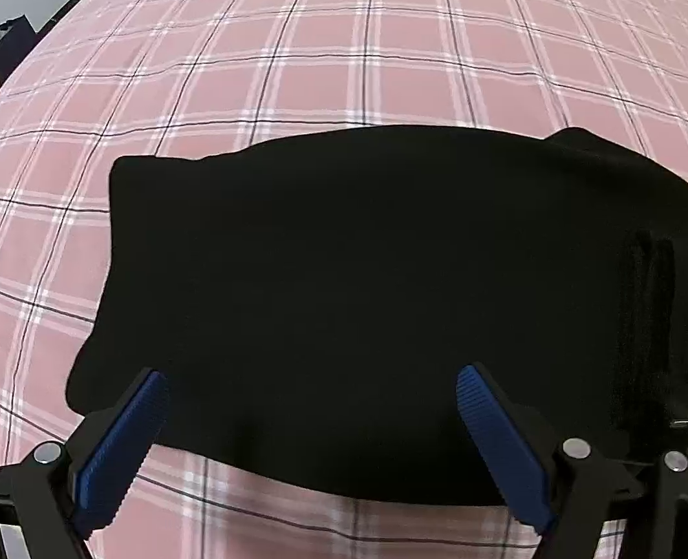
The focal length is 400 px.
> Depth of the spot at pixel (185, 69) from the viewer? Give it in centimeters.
Estimated at 34.0 cm.
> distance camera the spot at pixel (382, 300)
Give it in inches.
Estimated at 8.7 in.
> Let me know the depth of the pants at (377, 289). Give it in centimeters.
That's 22.2 cm.
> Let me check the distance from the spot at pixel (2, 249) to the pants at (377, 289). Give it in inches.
It comes to 13.2 in.
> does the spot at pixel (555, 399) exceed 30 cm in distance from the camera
No
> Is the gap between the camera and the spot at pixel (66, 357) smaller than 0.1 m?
No
